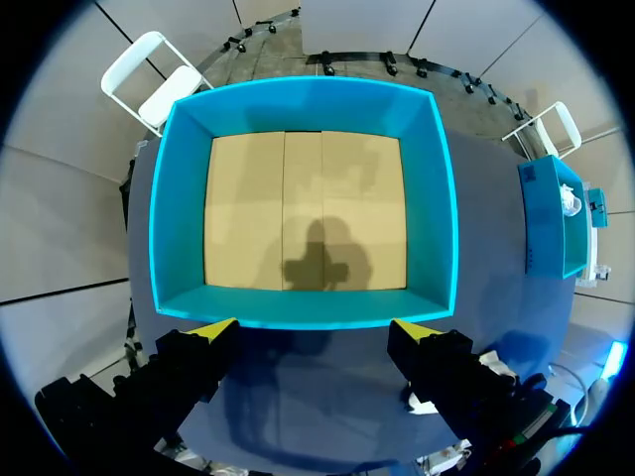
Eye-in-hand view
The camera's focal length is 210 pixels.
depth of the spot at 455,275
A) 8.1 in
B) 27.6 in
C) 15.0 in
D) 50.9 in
A)
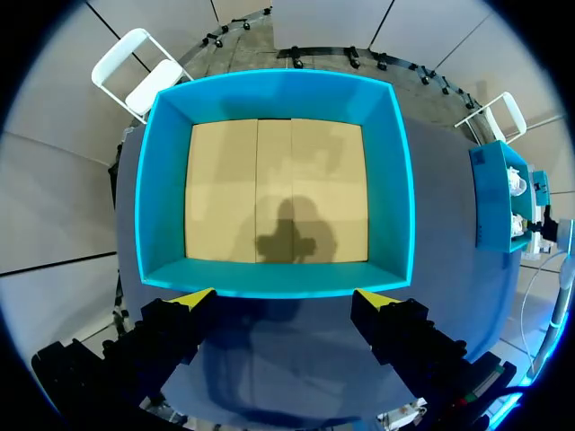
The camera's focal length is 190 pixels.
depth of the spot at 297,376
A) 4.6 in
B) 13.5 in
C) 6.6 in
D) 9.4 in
B)
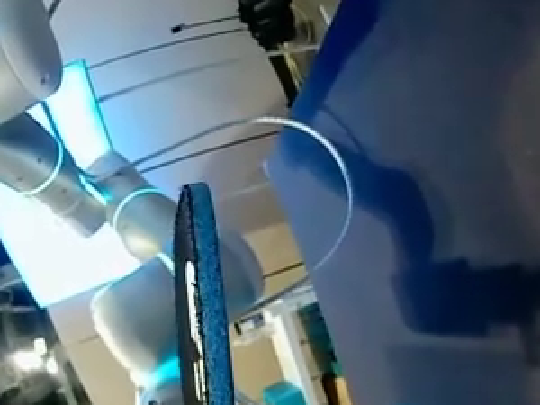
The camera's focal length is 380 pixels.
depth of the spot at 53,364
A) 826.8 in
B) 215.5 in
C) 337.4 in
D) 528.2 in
B)
